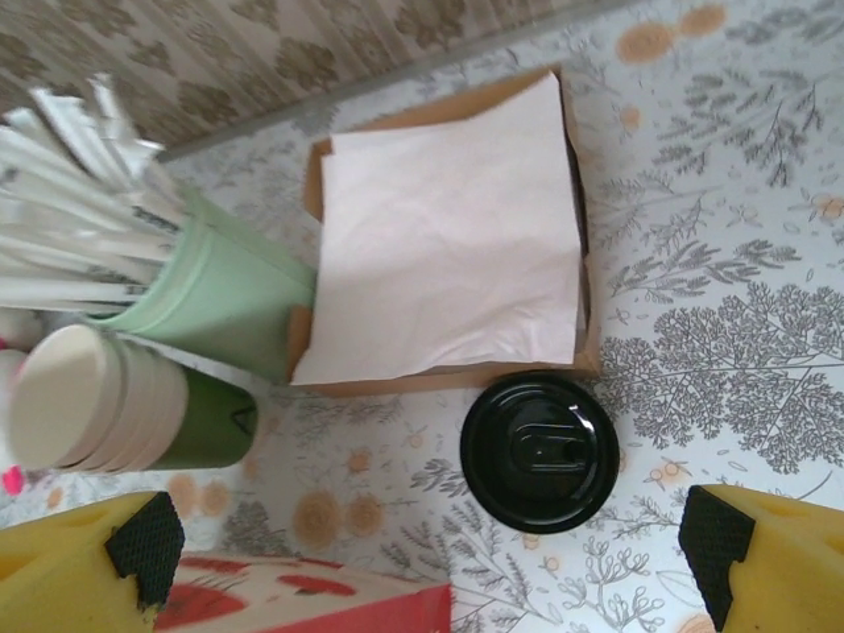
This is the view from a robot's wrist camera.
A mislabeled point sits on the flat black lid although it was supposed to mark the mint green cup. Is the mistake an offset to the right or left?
right
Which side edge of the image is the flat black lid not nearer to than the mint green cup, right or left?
left
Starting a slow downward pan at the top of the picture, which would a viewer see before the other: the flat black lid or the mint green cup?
the mint green cup
